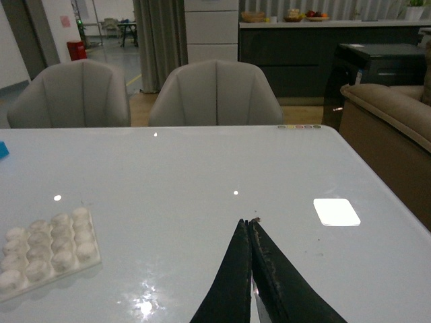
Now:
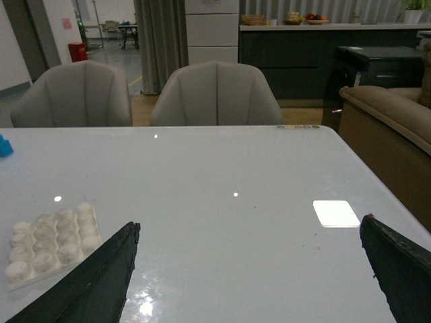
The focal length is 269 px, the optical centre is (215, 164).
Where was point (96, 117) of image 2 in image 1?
[94, 117]
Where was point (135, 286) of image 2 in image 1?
[132, 295]
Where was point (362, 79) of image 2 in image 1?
[363, 77]
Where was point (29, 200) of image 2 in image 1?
[25, 204]
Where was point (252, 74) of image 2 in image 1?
[252, 72]
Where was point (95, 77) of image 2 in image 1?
[92, 76]
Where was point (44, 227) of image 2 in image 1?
[38, 234]
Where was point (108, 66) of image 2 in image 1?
[106, 65]
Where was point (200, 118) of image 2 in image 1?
[199, 117]
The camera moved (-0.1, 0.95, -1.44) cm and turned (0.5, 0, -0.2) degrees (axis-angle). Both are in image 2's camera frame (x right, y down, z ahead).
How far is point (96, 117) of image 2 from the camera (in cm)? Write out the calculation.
In image 1: (94, 117)
Lens distortion: small
Without the rotation = (94, 117) rotated by (-0.5, 0, 0.2) degrees = (94, 119)
Parallax in x = 94 - 96 = -2 px, too small to triangulate
Depth ≈ 103.1 cm
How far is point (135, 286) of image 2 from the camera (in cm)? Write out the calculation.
In image 1: (132, 295)
Lens distortion: small
Without the rotation = (132, 295) rotated by (-0.5, 0, 0.2) degrees = (131, 298)
Parallax in y = 298 - 286 = 12 px
Pixels from centre = 298 - 164 = 134 px
Depth = (focal length · move down - pixels from centre · move ahead) / parallax = (269 · 0.95 - 134 · (-1.44)) / 12 = (255.55 - (-192.96)) / 12 = 448.51 / 12 = 37.4 cm
